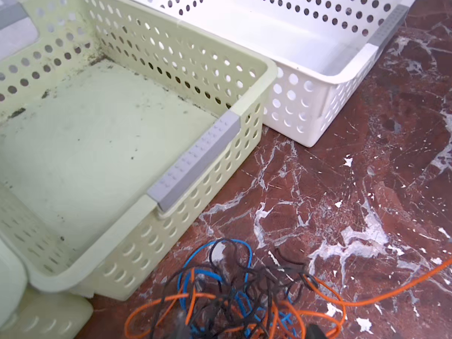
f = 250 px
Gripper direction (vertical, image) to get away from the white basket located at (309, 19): down.
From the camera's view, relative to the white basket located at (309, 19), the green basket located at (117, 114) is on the left.
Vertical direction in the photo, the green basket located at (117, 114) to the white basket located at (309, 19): up.
